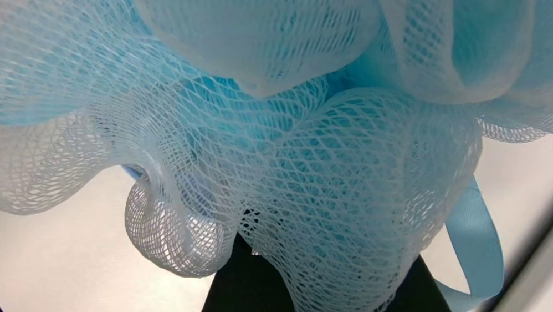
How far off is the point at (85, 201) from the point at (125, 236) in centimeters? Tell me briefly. About 3.2 cm.
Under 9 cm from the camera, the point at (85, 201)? No
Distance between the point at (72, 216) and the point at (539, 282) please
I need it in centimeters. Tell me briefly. 28.6 cm
